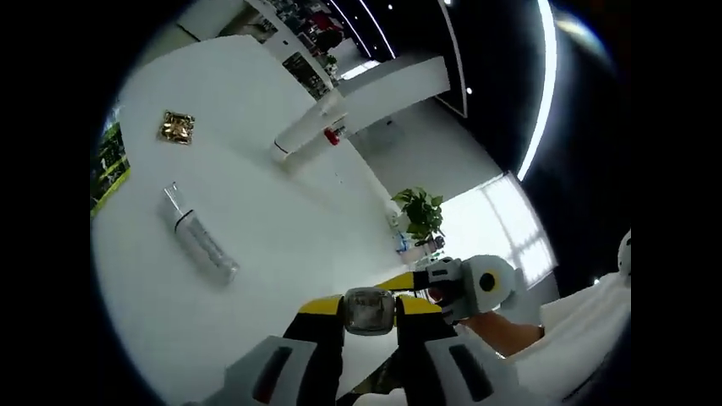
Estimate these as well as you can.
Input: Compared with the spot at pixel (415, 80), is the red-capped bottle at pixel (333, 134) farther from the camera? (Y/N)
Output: N
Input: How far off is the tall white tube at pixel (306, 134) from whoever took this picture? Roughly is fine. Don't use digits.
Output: two hundred ninety-six millimetres
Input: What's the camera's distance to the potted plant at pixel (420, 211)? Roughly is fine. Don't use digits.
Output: one thousand seventy millimetres
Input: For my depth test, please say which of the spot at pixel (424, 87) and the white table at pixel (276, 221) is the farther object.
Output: the spot at pixel (424, 87)
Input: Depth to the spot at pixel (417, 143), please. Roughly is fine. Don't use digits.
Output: two thousand nine hundred sixty-eight millimetres
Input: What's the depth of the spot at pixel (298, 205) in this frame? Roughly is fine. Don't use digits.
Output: three hundred forty-one millimetres
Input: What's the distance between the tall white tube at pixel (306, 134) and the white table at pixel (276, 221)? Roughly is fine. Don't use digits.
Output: one hundred sixty-six millimetres
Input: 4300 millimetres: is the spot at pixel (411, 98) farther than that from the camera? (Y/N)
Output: N
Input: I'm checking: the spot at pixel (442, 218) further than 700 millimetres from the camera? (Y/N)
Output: Y
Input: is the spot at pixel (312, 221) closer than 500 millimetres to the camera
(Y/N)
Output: Y
